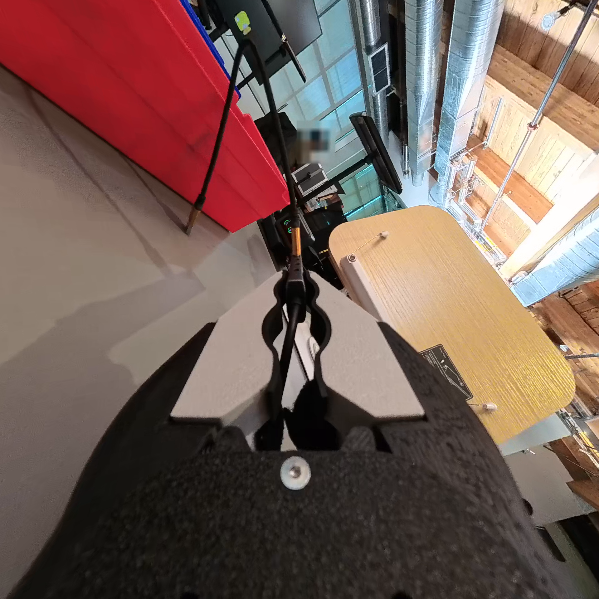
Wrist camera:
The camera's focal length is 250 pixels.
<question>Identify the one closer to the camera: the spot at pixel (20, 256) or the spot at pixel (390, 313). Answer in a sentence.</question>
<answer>It's the spot at pixel (20, 256).</answer>
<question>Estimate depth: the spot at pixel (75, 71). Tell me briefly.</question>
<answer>Around 0.17 metres.</answer>
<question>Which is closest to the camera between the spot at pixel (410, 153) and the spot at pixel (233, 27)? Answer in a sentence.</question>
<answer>The spot at pixel (233, 27) is nearer.</answer>
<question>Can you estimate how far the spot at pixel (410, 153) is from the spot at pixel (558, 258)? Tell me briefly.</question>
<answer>Roughly 3.34 metres in a straight line.</answer>
